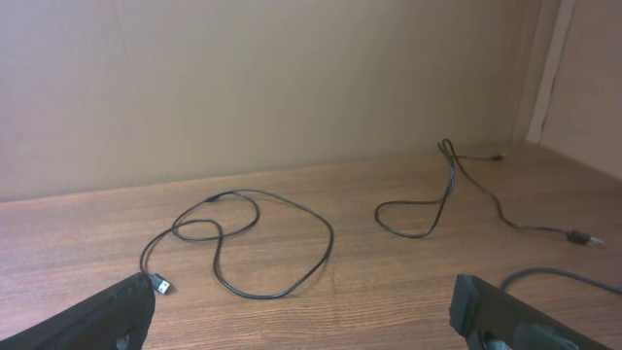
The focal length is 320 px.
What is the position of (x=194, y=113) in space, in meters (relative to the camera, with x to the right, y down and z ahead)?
(-0.209, -0.112, 0.580)

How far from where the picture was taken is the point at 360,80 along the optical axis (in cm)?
58.6

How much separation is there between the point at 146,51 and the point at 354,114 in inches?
15.11

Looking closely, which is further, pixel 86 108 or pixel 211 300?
pixel 86 108

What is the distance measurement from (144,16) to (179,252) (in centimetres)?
38.3

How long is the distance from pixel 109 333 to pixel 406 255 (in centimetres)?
35.3

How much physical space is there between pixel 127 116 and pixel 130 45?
12.4cm

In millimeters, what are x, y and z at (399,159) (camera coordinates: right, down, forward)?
(184, -28, 631)

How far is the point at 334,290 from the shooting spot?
0.339 metres

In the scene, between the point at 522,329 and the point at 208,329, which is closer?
the point at 522,329

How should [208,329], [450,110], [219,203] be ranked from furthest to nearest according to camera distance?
[450,110] > [219,203] > [208,329]

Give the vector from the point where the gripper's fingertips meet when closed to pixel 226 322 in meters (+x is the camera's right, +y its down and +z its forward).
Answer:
(-0.080, 0.113, 0.217)

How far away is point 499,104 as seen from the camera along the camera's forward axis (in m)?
0.633

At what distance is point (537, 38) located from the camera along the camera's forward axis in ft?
1.925

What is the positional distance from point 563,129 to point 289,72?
534 millimetres

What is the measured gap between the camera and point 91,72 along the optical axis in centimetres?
53.4

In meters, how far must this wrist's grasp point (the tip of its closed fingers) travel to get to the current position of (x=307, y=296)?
0.258

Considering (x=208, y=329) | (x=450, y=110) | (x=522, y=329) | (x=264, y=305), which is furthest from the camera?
(x=450, y=110)

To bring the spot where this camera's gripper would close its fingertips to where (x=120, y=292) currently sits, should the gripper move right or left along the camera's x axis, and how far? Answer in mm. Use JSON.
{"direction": "left", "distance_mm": 46}

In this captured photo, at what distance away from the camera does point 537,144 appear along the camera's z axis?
65.1 centimetres

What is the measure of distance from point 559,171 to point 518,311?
2.001ft

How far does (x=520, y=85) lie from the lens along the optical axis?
2.040 ft

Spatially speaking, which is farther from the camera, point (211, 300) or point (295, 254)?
point (295, 254)

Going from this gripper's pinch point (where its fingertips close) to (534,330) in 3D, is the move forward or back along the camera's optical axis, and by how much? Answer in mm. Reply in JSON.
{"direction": "back", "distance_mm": 31}

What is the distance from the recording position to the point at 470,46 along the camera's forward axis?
58.1cm

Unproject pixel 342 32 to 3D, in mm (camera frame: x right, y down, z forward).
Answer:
(60, -247, 550)

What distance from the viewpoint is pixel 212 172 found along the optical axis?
2.072 ft
